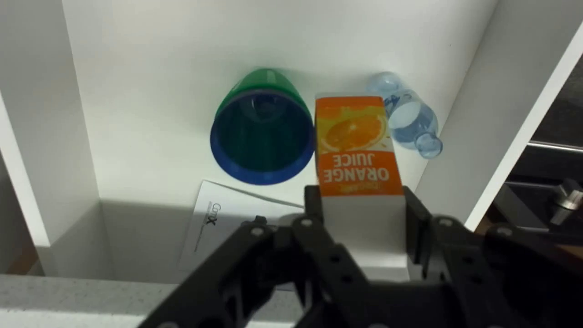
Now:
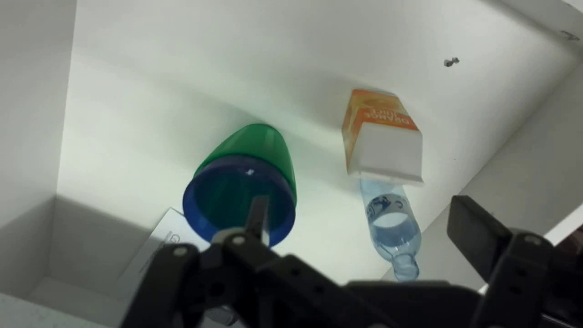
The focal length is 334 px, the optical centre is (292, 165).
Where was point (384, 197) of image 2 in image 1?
[393, 96]
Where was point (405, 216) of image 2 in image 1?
[416, 105]
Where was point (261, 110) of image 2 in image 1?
[255, 55]
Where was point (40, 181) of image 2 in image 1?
[83, 187]
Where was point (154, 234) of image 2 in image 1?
[196, 209]
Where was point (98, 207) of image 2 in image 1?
[140, 200]
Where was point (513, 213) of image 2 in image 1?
[519, 69]
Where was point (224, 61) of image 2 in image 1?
[208, 19]
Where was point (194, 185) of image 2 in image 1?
[216, 129]
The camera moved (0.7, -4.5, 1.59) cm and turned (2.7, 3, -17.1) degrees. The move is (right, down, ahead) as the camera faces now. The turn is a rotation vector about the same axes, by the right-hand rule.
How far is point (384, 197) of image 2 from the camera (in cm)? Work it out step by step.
Same point in image 1: (393, 96)
Lens distortion: small
Without the rotation = (393, 96) rotated by (-2.7, -3, 17.1) degrees = (387, 142)
Shift in y = 142 − 197 = -55 px
Pixels from centre = 142 − 165 = -23 px
Depth = (focal length × move down − pixels from centre × move ahead) ÷ shift = (334 × (-4.5) − (-23) × 1.59) ÷ (-55) = (-1503 − (-36.57)) ÷ (-55) = -1466.43 ÷ (-55) = 26.7 cm
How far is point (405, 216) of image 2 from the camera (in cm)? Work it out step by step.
Same point in image 1: (416, 105)
Lens distortion: small
Without the rotation = (416, 105) rotated by (-2.7, -3, 17.1) degrees = (406, 157)
Shift in y = 157 − 216 = -59 px
Pixels from centre = 157 − 165 = -8 px
Depth = (focal length × move down − pixels from centre × move ahead) ÷ shift = (334 × (-4.5) − (-8) × 1.59) ÷ (-59) = (-1503 − (-12.72)) ÷ (-59) = -1490.28 ÷ (-59) = 25.3 cm
